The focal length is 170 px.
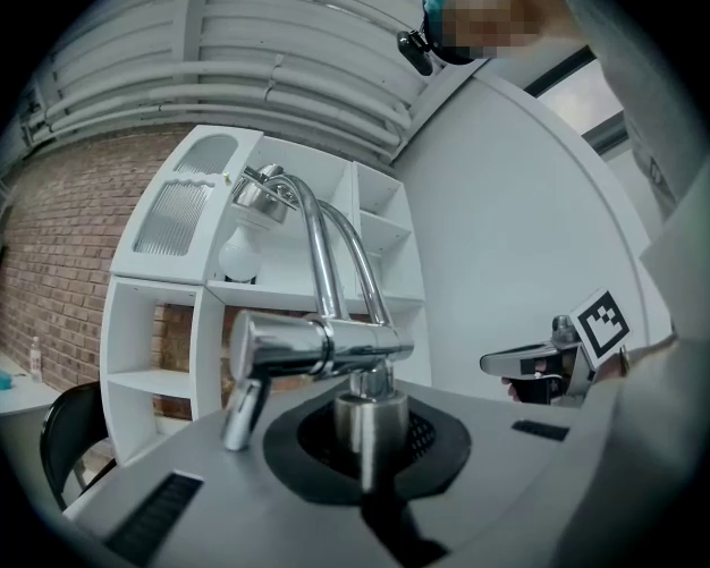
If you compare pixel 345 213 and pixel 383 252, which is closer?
pixel 345 213

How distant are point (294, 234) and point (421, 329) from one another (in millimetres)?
640

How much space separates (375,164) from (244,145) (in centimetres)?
117.8

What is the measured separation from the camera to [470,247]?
77.4 centimetres

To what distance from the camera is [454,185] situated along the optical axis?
863mm

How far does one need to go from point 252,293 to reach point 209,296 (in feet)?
0.382

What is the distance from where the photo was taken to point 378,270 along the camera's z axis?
0.869 metres

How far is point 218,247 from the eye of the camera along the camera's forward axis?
0.385 metres

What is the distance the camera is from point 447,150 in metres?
0.893

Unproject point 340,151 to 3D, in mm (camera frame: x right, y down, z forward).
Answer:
(-112, -1061, 1171)

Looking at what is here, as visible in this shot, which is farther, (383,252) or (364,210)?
(364,210)

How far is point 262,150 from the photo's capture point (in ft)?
1.860

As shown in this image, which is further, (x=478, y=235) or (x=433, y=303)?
(x=433, y=303)

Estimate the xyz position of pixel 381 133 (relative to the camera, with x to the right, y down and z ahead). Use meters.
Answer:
(0.190, -1.078, 0.988)

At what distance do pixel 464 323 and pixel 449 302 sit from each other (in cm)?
14.2

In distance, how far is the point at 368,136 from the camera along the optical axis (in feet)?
3.579

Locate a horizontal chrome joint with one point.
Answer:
(295,347)

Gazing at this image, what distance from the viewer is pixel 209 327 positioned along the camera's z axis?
1.181ft
